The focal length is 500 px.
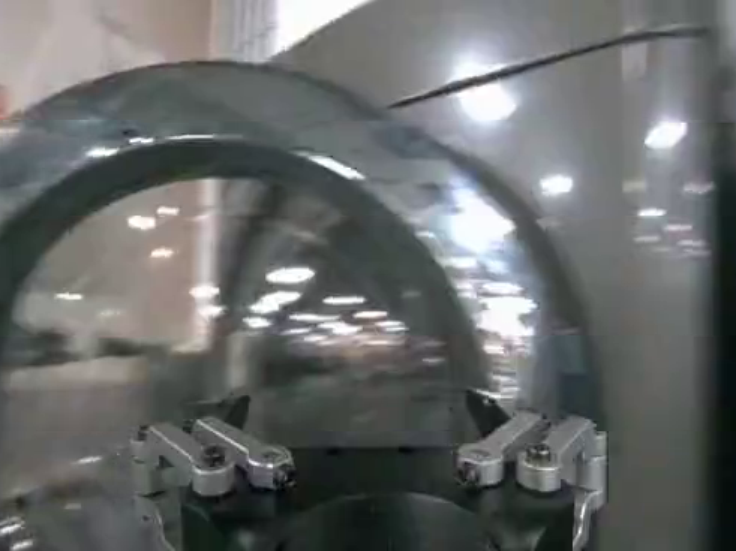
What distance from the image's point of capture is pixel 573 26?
0.42m

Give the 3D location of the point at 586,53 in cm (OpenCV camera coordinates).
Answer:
(17.8, -18.2, 41.8)

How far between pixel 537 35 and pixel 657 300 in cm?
24.6

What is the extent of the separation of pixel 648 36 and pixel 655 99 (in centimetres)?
5.0

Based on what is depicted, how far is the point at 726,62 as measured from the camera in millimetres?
370

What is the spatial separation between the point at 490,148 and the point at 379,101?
14.9cm

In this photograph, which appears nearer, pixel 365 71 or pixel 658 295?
pixel 658 295

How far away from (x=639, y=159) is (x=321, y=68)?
1.242 ft

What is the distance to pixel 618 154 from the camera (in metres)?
0.40

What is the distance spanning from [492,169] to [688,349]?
0.21m

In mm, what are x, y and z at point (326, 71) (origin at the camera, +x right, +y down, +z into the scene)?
(-52, -248, 604)

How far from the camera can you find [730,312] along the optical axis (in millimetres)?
369

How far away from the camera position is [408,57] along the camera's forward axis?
0.53 meters

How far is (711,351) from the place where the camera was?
37.6cm

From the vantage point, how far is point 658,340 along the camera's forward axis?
0.39m

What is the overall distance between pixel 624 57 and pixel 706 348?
0.23 metres

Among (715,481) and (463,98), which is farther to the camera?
(463,98)

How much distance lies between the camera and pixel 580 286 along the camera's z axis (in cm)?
41.3

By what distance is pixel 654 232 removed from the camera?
1.275 ft

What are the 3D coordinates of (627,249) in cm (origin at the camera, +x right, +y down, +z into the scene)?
(20.1, -2.0, 39.6)
